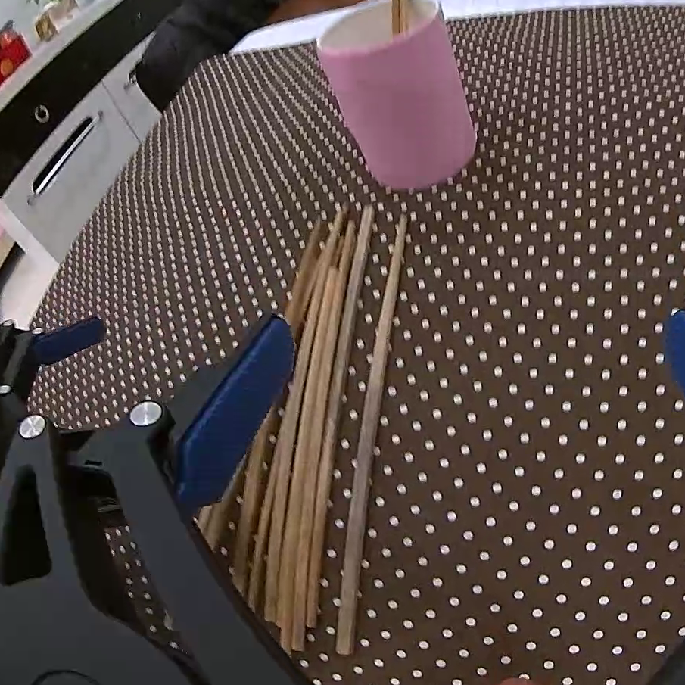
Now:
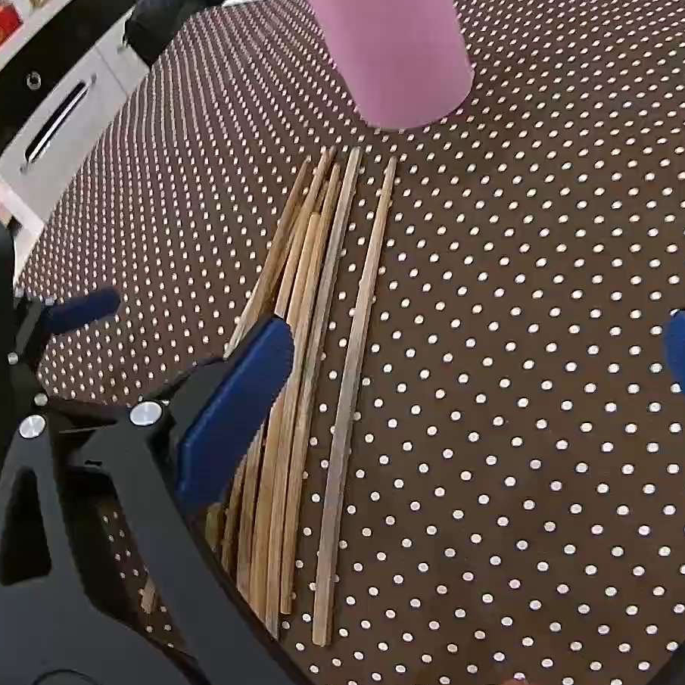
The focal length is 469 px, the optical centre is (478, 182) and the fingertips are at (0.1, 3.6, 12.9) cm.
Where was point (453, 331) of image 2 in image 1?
[461, 376]
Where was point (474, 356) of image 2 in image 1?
[481, 399]
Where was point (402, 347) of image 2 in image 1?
[416, 390]
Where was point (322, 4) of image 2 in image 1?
[337, 73]
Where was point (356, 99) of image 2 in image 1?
[366, 157]
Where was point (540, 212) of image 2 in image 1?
[539, 268]
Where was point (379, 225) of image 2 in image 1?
[393, 279]
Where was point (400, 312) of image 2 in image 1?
[414, 359]
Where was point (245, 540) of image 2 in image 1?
[273, 562]
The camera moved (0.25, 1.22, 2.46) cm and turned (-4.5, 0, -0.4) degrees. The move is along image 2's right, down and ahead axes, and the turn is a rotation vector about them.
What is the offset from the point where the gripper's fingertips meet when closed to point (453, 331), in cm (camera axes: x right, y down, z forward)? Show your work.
In image 1: (461, 376)
Lens distortion: small
With the camera's turn undone = (461, 376) rotated by (4.5, 0, 0.4) degrees = (460, 334)
Parallax in x = 460 - 453 = 7 px, too small to triangulate
Estimated depth ≈ 19.4 cm
Right of the camera ≈ -1.1 cm
Down from the camera ≈ 6.4 cm
From the fingertips = (right, down, depth) - fingertips = (-1.1, 6.4, 19.4) - (0.1, 3.6, 12.9) = (-1.2, 2.8, 6.5) cm
If I closed now, would that point be between the fingertips? no
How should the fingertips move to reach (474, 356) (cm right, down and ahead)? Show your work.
In image 1: (481, 399)
Lens distortion: too large to triangulate
Estimated depth ≈ 18.4 cm
Right of the camera ≈ -0.2 cm
Down from the camera ≈ 7.2 cm
From the fingertips = (right, down, depth) - fingertips = (-0.2, 7.2, 18.4) - (0.1, 3.6, 12.9) = (-0.3, 3.6, 5.5) cm
If I closed now, would that point be between the fingertips? no
